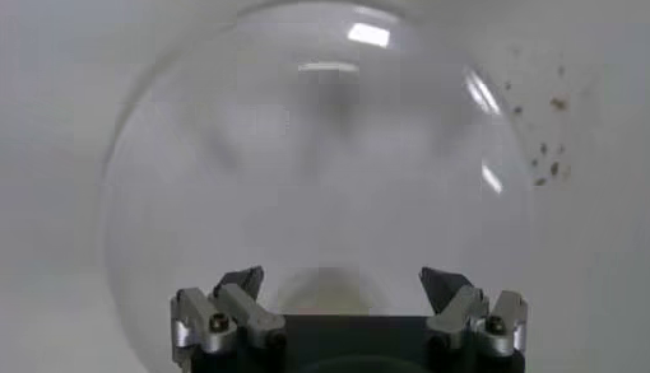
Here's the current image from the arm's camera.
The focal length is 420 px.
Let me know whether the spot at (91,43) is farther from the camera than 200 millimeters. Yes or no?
Yes.
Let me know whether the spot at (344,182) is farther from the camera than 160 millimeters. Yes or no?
Yes.
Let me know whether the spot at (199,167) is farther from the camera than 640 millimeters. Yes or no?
No.
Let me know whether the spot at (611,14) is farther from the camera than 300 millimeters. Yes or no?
Yes.
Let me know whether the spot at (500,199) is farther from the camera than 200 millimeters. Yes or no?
Yes.
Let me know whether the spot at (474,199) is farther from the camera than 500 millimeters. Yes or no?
No.
